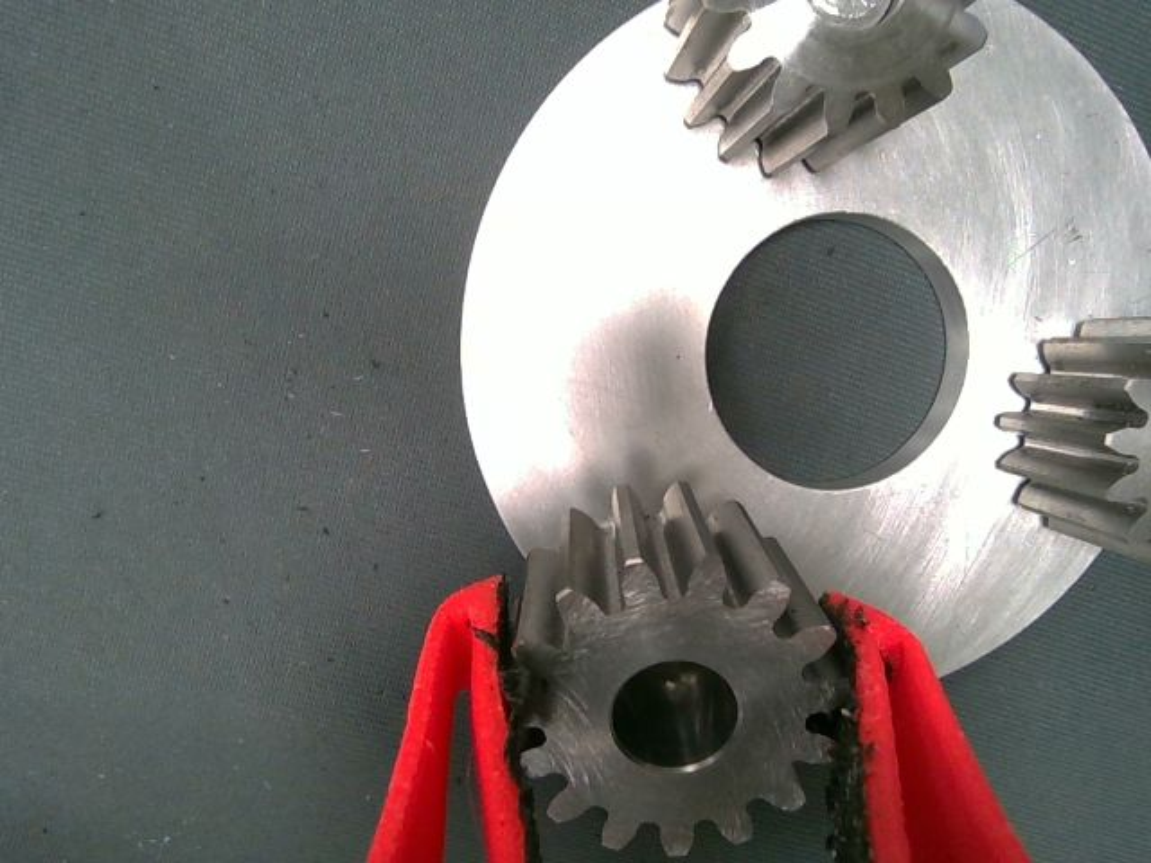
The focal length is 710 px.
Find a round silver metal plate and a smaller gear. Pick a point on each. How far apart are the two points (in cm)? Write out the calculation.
Round silver metal plate: pixel (617, 229), depth ≈ 12.4 cm
Smaller gear: pixel (1081, 459), depth ≈ 11.9 cm
Gap in the image plane ≈ 8.9 cm
Depth gap = 12.4 - 11.9 = 0.5 cm
Straight-line distance = √(gap in the image plane² + depth gap²) = √(8.9² + 0.5²) = 8.9 cm
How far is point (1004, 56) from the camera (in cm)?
12.5
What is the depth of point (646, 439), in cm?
13.0
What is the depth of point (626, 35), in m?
0.12
